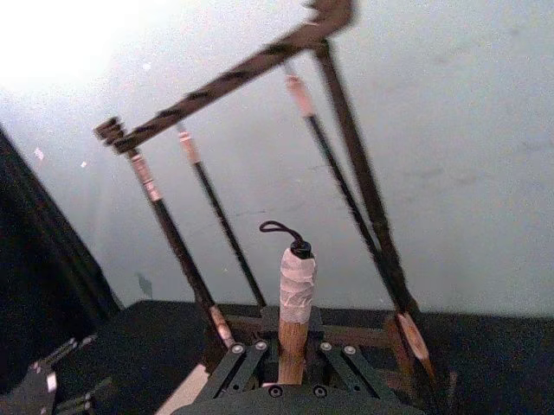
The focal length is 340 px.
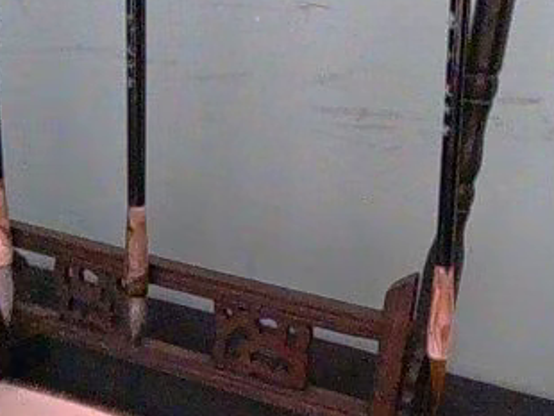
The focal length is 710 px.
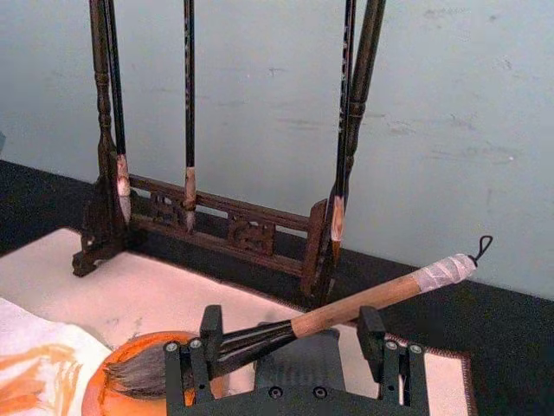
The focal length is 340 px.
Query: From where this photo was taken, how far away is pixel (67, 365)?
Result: Roughly 26.2 centimetres
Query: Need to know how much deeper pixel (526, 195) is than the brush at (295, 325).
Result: Roughly 15.2 centimetres
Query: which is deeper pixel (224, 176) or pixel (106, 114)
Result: Pixel (224, 176)
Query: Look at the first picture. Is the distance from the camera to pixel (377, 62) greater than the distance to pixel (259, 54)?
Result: Yes
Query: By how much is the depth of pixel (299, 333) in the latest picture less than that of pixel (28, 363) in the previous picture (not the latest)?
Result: 21.8 centimetres
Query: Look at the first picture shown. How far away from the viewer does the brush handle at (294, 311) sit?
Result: Roughly 13.3 centimetres
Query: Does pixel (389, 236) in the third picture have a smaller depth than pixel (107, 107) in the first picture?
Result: Yes
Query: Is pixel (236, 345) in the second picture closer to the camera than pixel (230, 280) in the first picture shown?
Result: Yes
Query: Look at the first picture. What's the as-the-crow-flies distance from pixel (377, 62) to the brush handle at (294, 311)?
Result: Roughly 29.6 centimetres
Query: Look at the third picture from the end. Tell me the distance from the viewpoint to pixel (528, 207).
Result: Roughly 32.7 centimetres
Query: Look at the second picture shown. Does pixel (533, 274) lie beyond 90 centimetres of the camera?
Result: No
